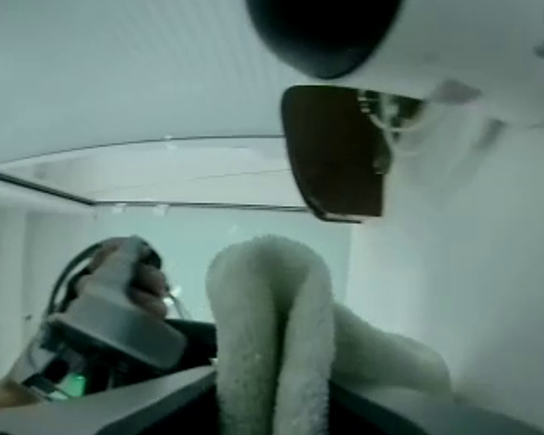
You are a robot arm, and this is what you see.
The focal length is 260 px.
> Given point 82,33 and point 65,144, return the one farther from the camera.
Point 65,144.
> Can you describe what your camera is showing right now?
A fluffy white cloth is bunched up in front of me in a pale room, with a hand gripping a grey device on the left and a dark brown panel at the upper right.
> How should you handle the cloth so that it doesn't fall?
Keep a firm, steady grip on its folds and move it slowly.
> Quick one: depth of point 113,219?
155.7 cm.
> Depth comparison between the folded white terry cloth seen at 277,353 and point 408,34: which is farther?
The folded white terry cloth seen at 277,353.
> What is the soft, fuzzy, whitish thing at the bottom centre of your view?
A folded terry cloth or towel
